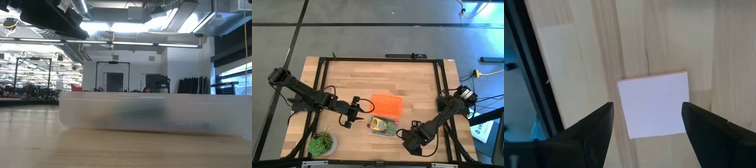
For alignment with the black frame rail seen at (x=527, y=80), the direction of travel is left.
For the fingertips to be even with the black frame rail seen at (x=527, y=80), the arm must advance 0.074 meters.
